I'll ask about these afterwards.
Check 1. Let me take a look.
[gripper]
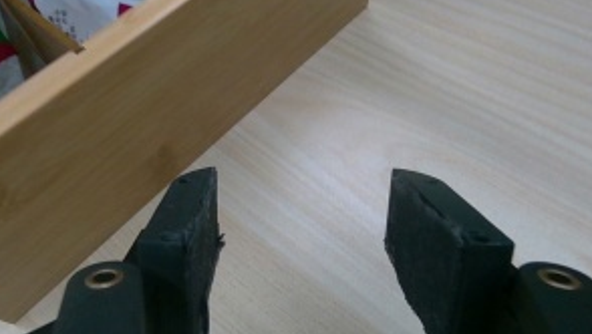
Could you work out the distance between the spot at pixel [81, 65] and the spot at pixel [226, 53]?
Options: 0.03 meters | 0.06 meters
0.06 meters
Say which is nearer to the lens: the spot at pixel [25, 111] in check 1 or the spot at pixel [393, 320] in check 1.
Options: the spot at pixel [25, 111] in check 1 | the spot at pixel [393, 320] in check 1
the spot at pixel [25, 111] in check 1
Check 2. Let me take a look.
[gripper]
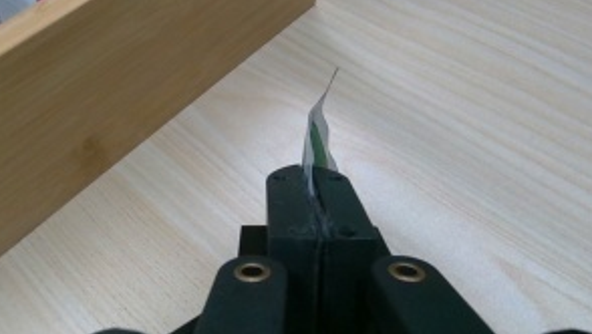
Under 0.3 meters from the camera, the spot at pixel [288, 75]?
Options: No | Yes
Yes
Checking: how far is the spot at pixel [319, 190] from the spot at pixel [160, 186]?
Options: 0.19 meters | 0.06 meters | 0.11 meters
0.11 meters
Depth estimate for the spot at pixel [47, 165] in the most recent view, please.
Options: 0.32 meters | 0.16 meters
0.16 meters
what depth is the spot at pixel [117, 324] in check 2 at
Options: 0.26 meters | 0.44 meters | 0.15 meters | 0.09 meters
0.15 meters
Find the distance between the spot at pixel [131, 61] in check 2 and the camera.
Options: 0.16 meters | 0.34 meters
0.16 meters
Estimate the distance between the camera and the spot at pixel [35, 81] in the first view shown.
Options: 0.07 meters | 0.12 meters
0.12 meters
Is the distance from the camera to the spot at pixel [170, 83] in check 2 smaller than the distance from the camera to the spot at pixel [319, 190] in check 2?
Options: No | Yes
No
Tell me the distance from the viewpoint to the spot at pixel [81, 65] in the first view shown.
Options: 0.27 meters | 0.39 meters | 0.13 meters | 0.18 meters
0.13 meters
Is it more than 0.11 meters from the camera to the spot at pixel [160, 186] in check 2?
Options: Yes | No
Yes
